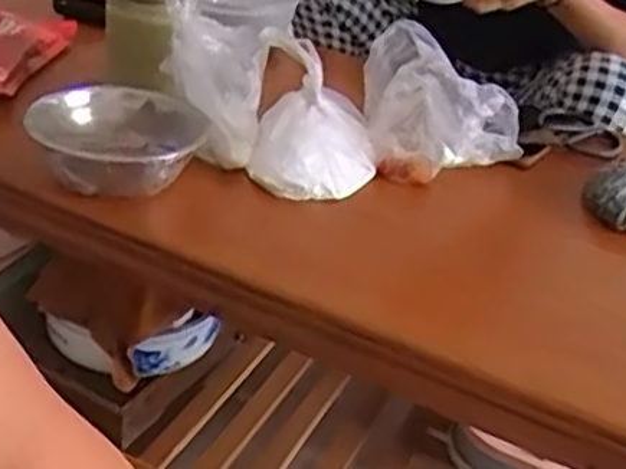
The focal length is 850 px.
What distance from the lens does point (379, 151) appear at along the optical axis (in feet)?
2.885

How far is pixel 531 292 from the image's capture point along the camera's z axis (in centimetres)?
79.5

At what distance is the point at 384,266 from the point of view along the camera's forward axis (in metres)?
0.802

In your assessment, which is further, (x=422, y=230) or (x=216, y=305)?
(x=422, y=230)

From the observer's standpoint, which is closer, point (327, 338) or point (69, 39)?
point (327, 338)

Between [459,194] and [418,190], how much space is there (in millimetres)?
47

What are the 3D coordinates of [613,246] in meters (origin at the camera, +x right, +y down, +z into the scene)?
(0.289, 0.012, 0.826)

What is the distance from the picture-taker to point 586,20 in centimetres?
123.2

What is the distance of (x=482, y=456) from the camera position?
1010 mm

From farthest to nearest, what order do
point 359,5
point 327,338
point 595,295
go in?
1. point 359,5
2. point 595,295
3. point 327,338

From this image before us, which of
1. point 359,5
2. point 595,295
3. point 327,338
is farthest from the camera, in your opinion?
point 359,5

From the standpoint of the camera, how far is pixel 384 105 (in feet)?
2.981

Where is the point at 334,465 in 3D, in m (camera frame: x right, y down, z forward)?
(0.028, 0.298, 1.093)

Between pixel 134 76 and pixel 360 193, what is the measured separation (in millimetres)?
287

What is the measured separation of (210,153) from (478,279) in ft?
0.952

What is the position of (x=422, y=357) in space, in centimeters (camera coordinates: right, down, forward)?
(8.2, 9.3, 64.1)

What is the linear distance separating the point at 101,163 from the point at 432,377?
0.335 metres

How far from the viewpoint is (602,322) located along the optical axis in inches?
29.81

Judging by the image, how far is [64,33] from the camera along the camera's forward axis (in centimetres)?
106.7

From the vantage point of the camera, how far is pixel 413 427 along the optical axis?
3.520 ft

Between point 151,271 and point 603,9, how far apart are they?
2.510ft

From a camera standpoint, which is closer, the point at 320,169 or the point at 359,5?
the point at 320,169
